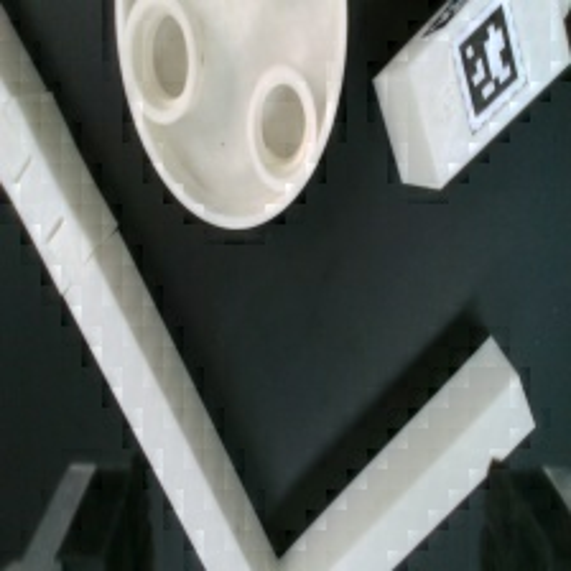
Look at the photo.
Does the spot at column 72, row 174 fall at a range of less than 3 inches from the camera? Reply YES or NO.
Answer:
NO
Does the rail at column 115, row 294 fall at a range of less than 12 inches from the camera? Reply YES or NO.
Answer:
YES
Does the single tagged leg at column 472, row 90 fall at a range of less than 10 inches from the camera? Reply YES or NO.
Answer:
YES
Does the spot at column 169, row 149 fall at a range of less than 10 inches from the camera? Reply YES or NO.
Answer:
YES
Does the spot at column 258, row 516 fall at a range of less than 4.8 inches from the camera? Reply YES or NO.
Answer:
NO
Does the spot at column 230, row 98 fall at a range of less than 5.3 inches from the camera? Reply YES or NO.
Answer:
NO
